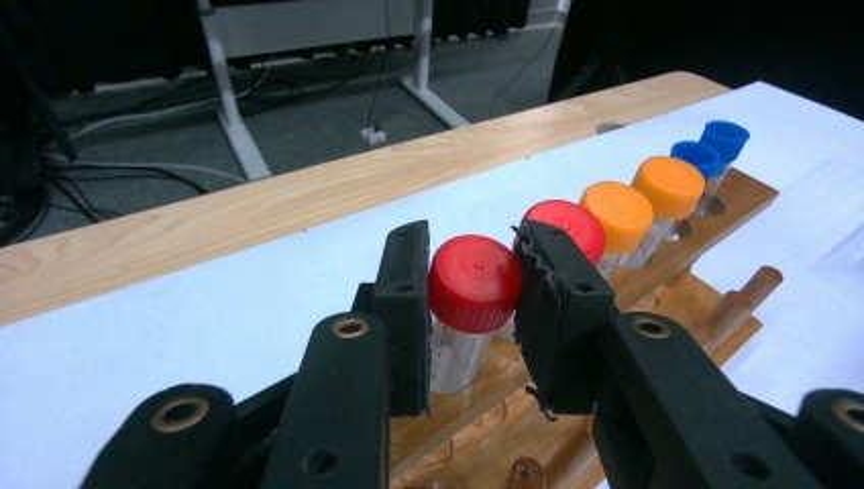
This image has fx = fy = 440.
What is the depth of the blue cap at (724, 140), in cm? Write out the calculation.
Real size ≈ 1.6 cm
Edges: (706, 129), (741, 150)
Size in pixels = √((741 − 706)² + (150 − 129)²) = 41 px
Distance from the camera = focal length × real size / size in pixels = 440 × 1.6 / 41 = 17.2 cm
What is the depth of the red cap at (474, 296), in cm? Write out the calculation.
Real size ≈ 2.2 cm
Edges: (472, 333), (478, 237)
Size in pixels = √((478 − 472)² + (333 − 237)²) = 96 px
Distance from the camera = focal length × real size / size in pixels = 440 × 2.2 / 96 = 10.1 cm
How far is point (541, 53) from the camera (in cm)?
231.8
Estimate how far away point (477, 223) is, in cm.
31.6
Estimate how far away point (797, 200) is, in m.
0.37
